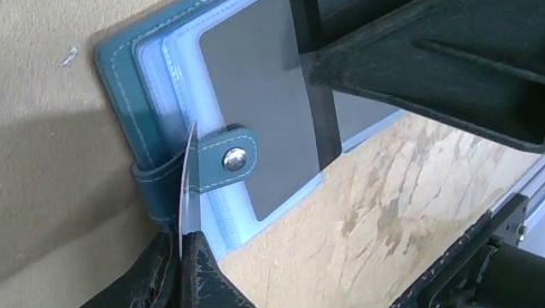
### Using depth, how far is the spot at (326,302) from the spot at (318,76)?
16.0 cm

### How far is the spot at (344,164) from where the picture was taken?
25.8 cm

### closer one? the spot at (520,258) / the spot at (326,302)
The spot at (326,302)

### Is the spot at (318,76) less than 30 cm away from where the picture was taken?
Yes

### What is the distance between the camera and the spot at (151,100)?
14.6 cm

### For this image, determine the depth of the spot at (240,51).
16.5 cm

